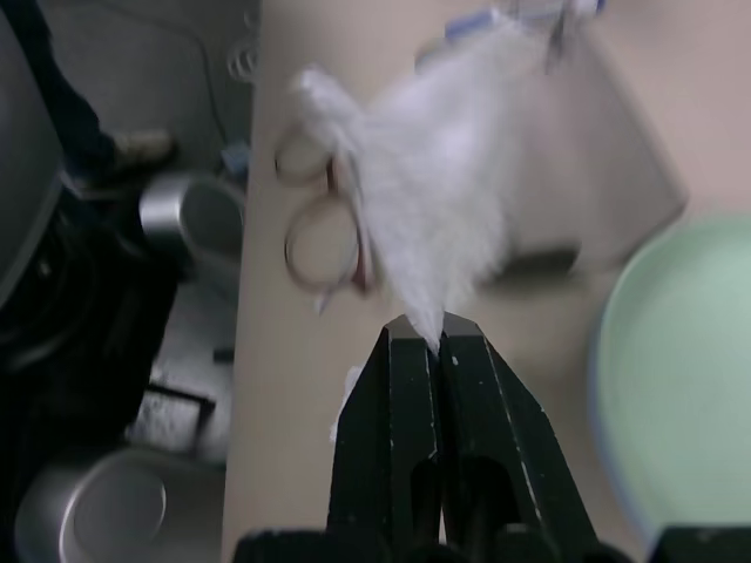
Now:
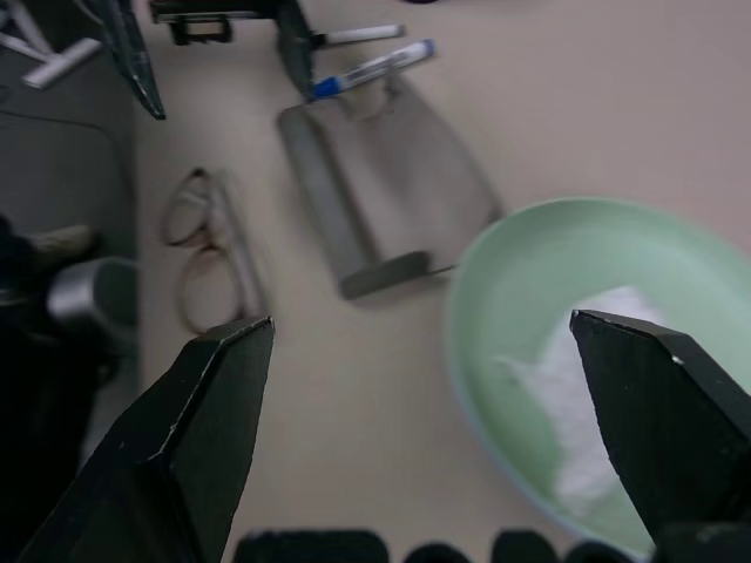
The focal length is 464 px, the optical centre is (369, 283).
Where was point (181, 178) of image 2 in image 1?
[303, 107]
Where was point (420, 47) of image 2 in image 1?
[591, 2]
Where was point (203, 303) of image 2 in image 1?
[312, 252]
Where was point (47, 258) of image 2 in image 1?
[126, 160]
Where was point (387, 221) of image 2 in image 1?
[530, 199]
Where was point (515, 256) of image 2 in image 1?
[679, 271]
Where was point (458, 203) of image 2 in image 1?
[612, 193]
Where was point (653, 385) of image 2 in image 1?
on the gripper
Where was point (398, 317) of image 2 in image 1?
[527, 313]
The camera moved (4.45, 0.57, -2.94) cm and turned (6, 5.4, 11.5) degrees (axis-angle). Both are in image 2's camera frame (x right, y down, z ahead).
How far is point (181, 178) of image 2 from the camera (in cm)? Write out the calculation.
Match in image 1: (303, 107)
Lens distortion: small
Without the rotation = (303, 107) rotated by (-6, -5.4, -11.5) degrees = (232, 178)
Shift in x = 232 − 181 = 51 px
Pixels from centre = 232 − 369 = -137 px
Depth = (focal length × move right − pixels from centre × move ahead) ÷ shift = (464 × 4.45 − (-137) × (-2.94)) ÷ 51 = (2064.8 − 402.78) ÷ 51 = 1662.02 ÷ 51 = 32.6 cm
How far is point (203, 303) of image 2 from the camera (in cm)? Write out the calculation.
Match in image 1: (312, 252)
Lens distortion: small
Without the rotation = (312, 252) rotated by (-6, -5.4, -11.5) degrees = (267, 317)
Shift in x = 267 − 203 = 64 px
Pixels from centre = 267 − 369 = -102 px
Depth = (focal length × move right − pixels from centre × move ahead) ÷ shift = (464 × 4.45 − (-102) × (-2.94)) ÷ 64 = (2064.8 − 299.88) ÷ 64 = 1764.92 ÷ 64 = 27.6 cm
